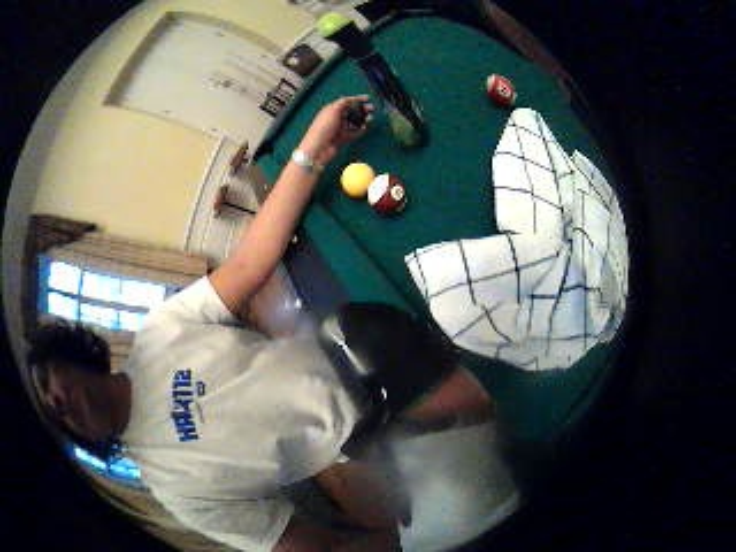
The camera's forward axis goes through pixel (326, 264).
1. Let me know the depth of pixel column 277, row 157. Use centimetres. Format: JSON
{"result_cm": 57.3}
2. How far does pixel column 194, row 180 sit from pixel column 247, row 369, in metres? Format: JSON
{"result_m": 2.190}
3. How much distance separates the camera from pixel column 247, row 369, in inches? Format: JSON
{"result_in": 11.0}
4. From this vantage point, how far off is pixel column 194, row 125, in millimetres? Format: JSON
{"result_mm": 1334}
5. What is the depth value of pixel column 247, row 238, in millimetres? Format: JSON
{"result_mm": 335}
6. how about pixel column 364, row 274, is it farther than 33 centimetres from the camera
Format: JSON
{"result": false}
